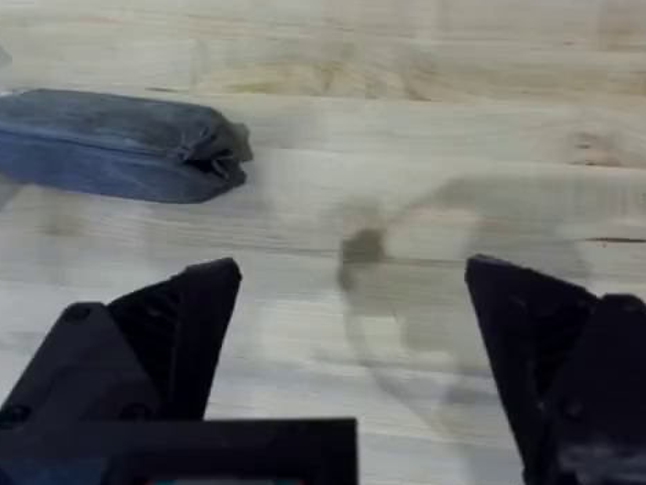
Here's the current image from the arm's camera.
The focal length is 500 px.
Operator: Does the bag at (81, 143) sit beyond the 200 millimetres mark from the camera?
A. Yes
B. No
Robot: A
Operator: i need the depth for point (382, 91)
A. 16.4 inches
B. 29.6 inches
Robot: A
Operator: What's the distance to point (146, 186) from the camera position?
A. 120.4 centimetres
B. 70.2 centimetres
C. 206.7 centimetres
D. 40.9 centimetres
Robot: D
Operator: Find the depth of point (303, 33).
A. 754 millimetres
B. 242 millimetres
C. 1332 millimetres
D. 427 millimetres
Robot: D
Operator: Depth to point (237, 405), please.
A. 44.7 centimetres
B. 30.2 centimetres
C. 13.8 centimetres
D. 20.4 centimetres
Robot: A
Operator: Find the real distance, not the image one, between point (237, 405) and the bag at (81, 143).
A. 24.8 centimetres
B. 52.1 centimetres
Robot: A
